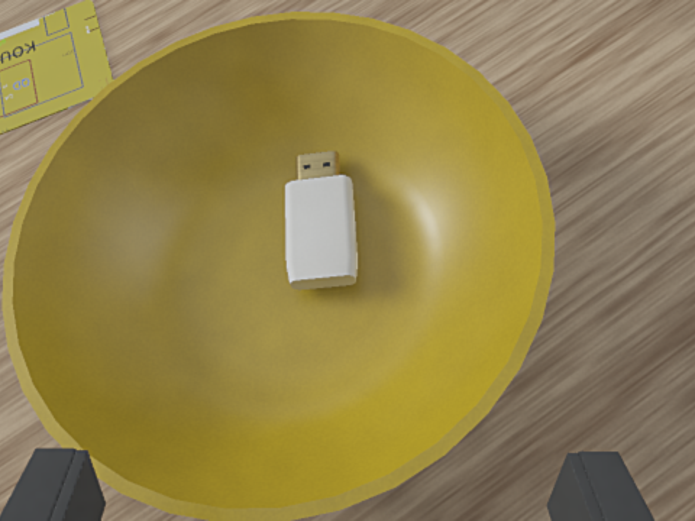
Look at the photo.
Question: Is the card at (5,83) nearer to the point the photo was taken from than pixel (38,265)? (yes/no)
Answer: No

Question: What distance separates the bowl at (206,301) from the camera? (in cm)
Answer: 19.7 centimetres

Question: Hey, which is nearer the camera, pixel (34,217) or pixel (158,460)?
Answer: Pixel (158,460)

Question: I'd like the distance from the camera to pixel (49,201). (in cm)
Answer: 18.3 centimetres

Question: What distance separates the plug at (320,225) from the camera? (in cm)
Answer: 19.1 centimetres

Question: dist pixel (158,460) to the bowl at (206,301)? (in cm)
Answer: 5.6 centimetres

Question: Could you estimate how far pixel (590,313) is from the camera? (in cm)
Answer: 18.4 centimetres

